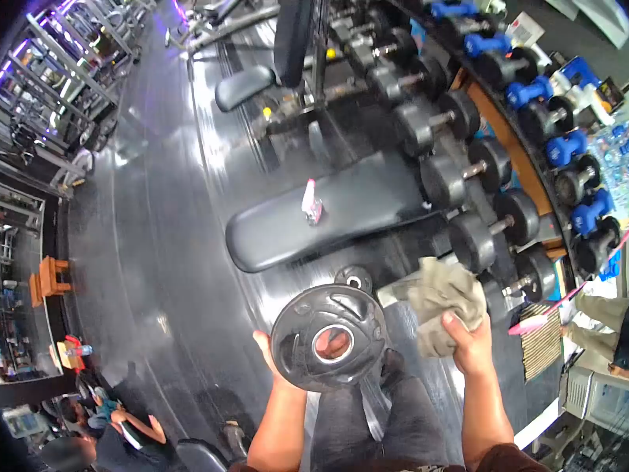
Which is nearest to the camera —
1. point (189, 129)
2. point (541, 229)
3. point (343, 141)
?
point (541, 229)

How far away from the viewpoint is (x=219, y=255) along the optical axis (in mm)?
1411

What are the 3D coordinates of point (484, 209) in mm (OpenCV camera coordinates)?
(592, -93, 695)

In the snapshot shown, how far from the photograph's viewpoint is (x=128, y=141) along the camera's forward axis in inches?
68.36

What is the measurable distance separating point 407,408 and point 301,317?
22.47 inches

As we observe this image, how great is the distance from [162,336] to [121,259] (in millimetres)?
755

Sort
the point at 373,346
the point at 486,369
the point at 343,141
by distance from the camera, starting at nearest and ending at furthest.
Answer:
1. the point at 486,369
2. the point at 373,346
3. the point at 343,141

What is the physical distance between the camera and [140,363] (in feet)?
4.265

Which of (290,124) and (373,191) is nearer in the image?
(373,191)

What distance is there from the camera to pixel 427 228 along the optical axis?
4.222 ft

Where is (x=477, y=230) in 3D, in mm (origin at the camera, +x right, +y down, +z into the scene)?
(448, -15, 559)

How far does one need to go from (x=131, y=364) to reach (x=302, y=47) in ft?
7.651

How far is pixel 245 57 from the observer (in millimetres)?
1827

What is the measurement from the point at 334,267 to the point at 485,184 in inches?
32.47

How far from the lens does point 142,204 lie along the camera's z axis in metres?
1.544

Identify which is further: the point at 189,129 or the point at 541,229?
the point at 189,129

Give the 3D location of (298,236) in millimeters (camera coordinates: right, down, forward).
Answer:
(-65, 0, 969)

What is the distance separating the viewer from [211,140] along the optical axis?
63.19 inches

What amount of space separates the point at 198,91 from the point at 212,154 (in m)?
0.905

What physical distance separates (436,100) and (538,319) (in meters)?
1.546

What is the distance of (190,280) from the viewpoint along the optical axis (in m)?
1.420

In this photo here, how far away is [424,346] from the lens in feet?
1.014

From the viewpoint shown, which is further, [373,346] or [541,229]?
[541,229]
